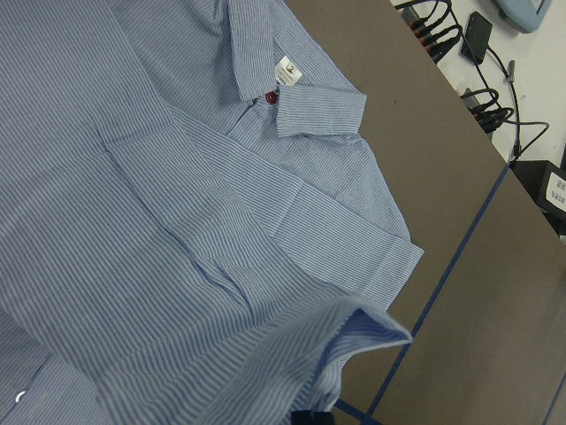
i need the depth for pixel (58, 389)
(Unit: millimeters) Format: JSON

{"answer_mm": 330}

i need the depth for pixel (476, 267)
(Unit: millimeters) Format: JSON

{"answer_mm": 582}

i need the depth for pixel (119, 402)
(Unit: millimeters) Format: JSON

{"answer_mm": 222}

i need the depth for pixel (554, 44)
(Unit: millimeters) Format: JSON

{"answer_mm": 799}

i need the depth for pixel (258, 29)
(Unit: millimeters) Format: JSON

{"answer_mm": 388}

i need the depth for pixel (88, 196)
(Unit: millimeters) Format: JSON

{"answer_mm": 302}

